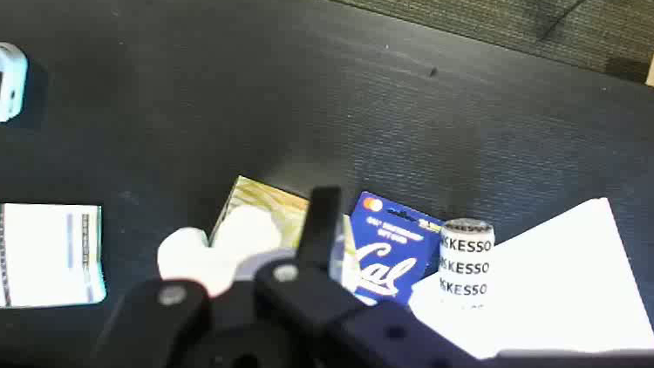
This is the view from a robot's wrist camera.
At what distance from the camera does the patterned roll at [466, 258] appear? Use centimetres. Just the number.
59.4
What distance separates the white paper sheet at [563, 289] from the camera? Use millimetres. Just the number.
656
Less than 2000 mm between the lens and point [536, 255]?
yes
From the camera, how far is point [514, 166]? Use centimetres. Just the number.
61.8
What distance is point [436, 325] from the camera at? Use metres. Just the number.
0.659
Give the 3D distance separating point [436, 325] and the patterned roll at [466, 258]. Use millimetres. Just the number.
101
